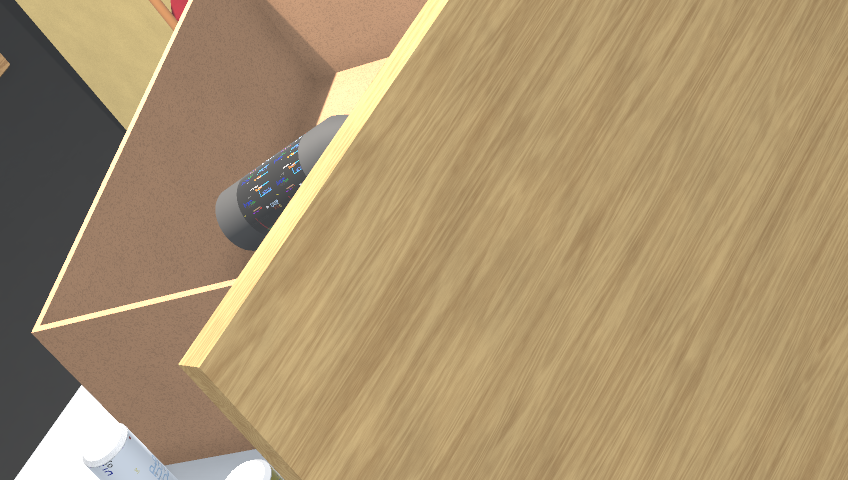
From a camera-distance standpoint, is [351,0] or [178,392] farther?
[351,0]

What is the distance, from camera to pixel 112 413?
78.84 inches

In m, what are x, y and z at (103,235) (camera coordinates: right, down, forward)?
(-0.331, -0.005, 2.038)

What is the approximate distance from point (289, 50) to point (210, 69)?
16.8cm

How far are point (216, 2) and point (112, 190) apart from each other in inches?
12.87

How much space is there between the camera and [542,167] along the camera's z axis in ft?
4.557

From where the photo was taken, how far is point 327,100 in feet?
7.813

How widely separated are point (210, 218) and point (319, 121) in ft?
0.752

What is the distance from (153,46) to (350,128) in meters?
2.384

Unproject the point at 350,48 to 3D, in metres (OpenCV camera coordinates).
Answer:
(-0.089, -0.231, 2.380)

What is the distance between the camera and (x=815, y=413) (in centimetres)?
165.4

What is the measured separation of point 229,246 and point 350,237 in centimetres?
97.4

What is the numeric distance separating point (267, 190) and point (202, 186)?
0.141 m

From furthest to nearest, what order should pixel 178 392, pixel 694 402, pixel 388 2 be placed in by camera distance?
pixel 388 2, pixel 178 392, pixel 694 402

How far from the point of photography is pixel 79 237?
201.1 centimetres

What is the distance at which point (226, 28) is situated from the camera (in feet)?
7.526

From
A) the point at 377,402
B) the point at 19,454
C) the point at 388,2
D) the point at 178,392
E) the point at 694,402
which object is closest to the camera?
the point at 377,402

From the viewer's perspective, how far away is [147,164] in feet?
6.962

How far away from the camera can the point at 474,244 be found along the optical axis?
4.400ft

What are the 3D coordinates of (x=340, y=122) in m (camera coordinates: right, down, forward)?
(-0.086, -0.120, 2.020)

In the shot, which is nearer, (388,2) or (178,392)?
(178,392)

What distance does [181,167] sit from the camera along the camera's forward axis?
2.171m

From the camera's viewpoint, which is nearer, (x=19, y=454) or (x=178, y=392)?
(x=178, y=392)
